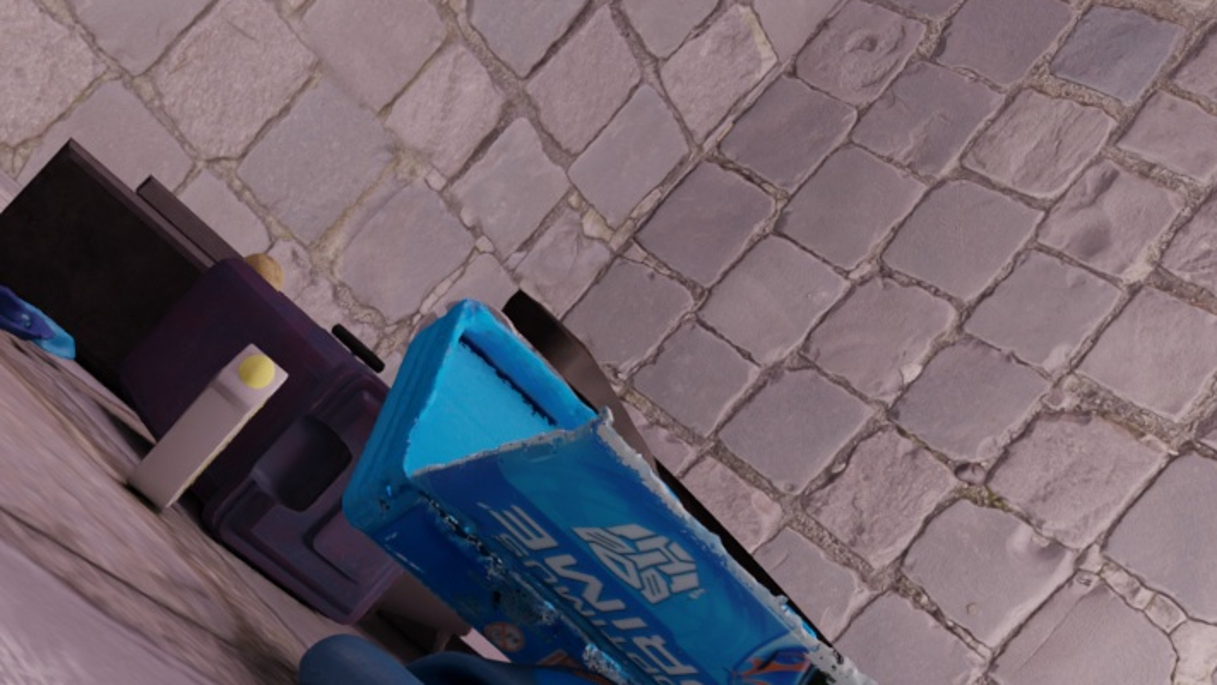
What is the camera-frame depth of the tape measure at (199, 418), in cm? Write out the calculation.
Opposite edges: (269, 357), (142, 497)
Real size parallel to the image plane ≈ 6.5 cm
Size in pixels = √((269 − 142)² + (497 − 357)²) = 189 px
Focal length ≈ 1570 px
Distance from the camera = focal length × real size ÷ size in pixels = 1570 × 6.5 ÷ 189 = 54.0 cm
